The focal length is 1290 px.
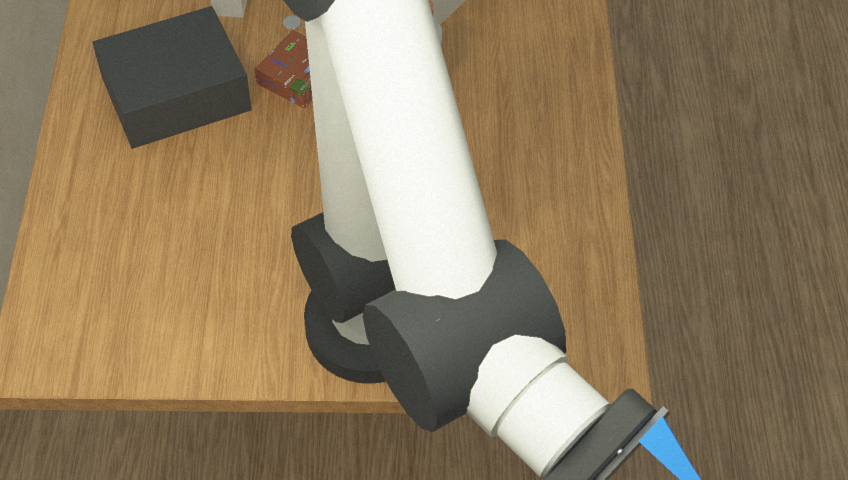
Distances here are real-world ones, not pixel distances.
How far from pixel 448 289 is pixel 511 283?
0.047 metres

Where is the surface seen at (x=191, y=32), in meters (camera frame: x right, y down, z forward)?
(-0.282, -0.251, 1.566)

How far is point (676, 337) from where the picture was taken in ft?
7.565

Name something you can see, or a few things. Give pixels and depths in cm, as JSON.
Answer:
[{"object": "box", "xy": [287, 70], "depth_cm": 158.4}]

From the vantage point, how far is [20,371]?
1370 millimetres

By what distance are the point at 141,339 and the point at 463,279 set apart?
57.0cm

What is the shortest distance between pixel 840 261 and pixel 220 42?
1.357 metres

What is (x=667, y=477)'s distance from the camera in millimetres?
2151

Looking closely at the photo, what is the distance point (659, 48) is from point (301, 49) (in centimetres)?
128.8

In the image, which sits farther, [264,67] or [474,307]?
[264,67]

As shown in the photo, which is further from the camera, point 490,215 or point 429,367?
point 490,215

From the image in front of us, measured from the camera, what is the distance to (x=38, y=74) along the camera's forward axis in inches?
95.35

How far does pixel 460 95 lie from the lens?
1605 mm

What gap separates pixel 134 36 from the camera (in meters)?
1.560

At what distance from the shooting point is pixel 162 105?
1.509 metres

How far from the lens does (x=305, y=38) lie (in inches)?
63.57

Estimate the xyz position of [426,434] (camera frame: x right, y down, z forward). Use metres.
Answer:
(0.004, 0.329, 2.186)

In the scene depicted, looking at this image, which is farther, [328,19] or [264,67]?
[264,67]
